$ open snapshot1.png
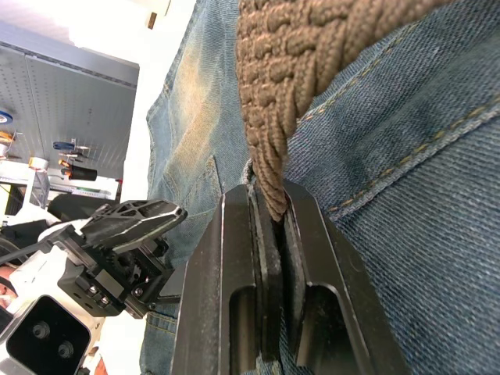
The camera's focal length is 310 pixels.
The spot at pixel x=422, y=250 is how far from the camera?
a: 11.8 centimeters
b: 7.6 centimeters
b
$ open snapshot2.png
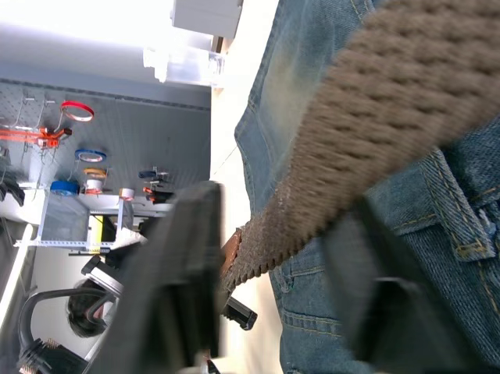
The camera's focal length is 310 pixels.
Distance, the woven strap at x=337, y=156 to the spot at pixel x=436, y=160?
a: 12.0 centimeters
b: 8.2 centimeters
b
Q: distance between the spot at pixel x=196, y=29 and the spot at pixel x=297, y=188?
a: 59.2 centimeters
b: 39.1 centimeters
a
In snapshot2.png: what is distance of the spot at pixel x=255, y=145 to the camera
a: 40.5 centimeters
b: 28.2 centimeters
a
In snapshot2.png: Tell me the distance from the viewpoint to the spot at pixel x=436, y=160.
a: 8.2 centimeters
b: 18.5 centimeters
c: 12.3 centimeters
c
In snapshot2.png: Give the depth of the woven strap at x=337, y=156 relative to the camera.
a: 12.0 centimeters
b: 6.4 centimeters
b
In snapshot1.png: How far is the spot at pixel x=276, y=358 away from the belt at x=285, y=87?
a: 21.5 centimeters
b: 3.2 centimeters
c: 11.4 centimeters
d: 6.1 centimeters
d
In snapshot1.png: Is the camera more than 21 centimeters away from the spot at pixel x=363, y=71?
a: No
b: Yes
a
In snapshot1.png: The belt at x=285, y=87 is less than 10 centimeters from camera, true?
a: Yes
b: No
a
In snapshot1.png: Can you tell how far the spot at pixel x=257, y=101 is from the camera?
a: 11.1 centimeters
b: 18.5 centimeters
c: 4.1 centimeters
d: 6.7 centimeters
d
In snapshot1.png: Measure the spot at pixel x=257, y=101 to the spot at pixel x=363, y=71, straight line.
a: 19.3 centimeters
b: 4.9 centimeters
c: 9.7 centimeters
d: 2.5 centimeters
b
